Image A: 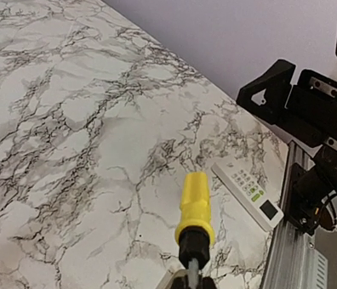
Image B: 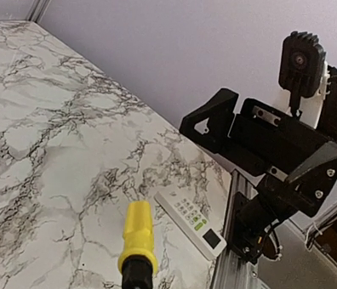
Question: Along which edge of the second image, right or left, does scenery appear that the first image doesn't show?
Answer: Right.

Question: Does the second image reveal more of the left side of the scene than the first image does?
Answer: No.

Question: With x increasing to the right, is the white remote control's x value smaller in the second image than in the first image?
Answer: Yes.

